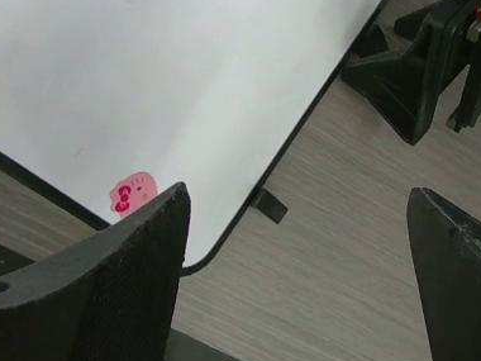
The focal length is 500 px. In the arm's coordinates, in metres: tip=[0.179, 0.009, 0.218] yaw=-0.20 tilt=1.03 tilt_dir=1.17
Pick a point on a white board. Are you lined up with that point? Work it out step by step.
White board: at (108, 44)
Going straight down, the gripper lands at: (225, 197)
Offset right in the image: about -0.062 m
Offset up in the image: about 0.064 m
Image right, in the arm's axes = (cos(yaw), sin(yaw)) = (cos(-0.20), sin(-0.20)) = (0.980, -0.199)
Image up, in the arm's axes = (-sin(yaw), cos(yaw)) = (0.199, 0.980)
Move = offset right * image right + offset up * image up = -0.062 * (0.980, -0.199) + 0.064 * (0.199, 0.980) = (-0.048, 0.075) m
New position = tip + move = (0.179, 0.009) + (-0.048, 0.075) = (0.131, 0.084) m
Distance to move = sqrt((-0.048)^2 + 0.075^2) = 0.089 m
Lined up (within 0.02 m)? 0.089 >= 0.02, so no
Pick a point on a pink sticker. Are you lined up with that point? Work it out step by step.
Pink sticker: at (137, 190)
Going straight down, the gripper lands at: (225, 197)
Offset right in the image: about -0.049 m
Offset up in the image: about 0.003 m
Image right, in the arm's axes = (cos(yaw), sin(yaw)) = (cos(-0.20), sin(-0.20)) = (0.980, -0.199)
Image up, in the arm's axes = (-sin(yaw), cos(yaw)) = (0.199, 0.980)
Move = offset right * image right + offset up * image up = -0.049 * (0.980, -0.199) + 0.003 * (0.199, 0.980) = (-0.047, 0.013) m
New position = tip + move = (0.179, 0.009) + (-0.047, 0.013) = (0.132, 0.022) m
Distance to move = sqrt((-0.047)^2 + 0.013^2) = 0.049 m
Lined up (within 0.02 m)? 0.049 >= 0.02, so no
